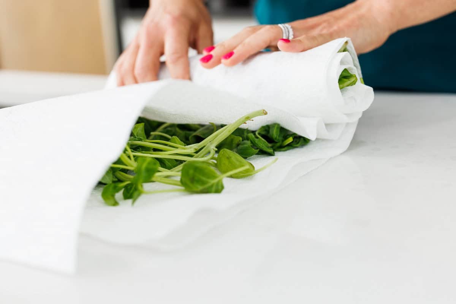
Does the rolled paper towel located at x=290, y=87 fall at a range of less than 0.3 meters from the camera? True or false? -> False.
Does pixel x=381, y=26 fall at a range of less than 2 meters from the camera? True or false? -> True.
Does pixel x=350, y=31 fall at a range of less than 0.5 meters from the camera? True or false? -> False.
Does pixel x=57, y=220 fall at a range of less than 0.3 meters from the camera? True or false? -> False.
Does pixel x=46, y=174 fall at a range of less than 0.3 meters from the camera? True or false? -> False.
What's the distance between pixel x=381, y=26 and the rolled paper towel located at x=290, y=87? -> They're about 17.6 centimeters apart.
